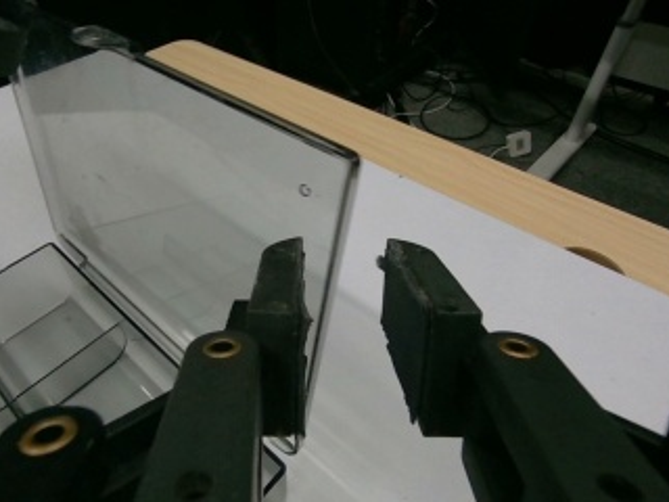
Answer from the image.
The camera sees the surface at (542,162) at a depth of 1.4 m.
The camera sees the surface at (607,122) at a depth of 1.6 m.
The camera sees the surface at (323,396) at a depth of 0.2 m.
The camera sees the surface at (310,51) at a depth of 1.4 m.
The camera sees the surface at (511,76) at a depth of 1.4 m.
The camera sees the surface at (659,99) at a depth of 1.7 m.
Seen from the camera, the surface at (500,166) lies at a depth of 0.4 m.
